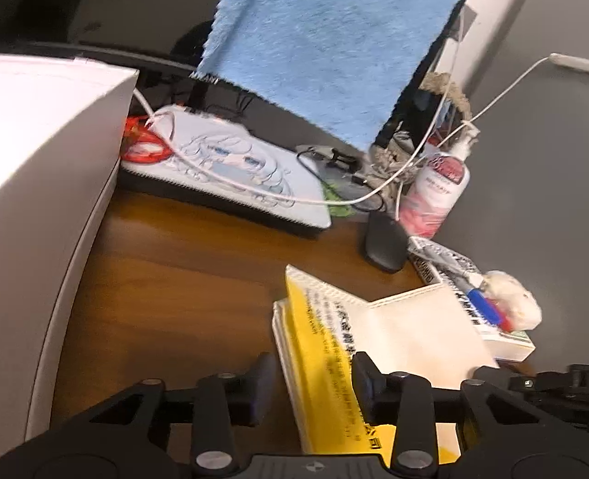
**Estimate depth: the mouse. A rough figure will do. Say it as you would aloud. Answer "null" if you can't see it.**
thirty-eight centimetres

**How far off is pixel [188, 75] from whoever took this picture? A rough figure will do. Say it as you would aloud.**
forty-one centimetres

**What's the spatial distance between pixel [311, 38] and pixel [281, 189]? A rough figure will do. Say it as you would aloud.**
twenty-three centimetres

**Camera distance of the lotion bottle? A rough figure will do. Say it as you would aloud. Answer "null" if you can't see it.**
forty-six centimetres

